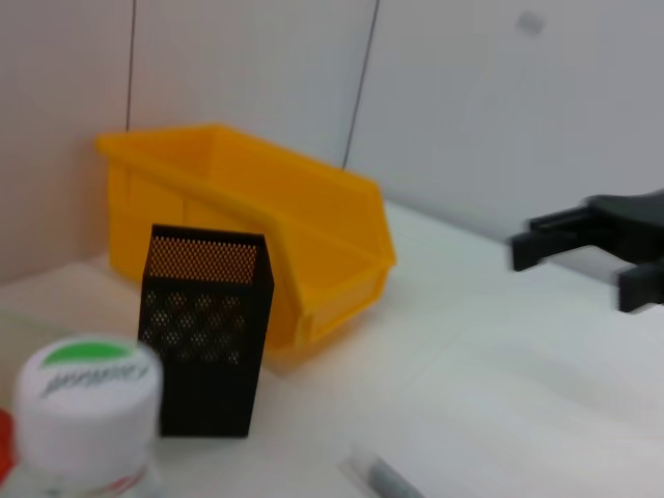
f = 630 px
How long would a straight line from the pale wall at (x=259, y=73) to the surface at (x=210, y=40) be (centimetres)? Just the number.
8.9

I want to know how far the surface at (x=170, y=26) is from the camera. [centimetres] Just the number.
55.2

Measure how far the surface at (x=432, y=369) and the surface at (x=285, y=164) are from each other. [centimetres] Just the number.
22.0

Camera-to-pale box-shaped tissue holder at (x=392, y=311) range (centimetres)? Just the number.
pale box-shaped tissue holder not visible

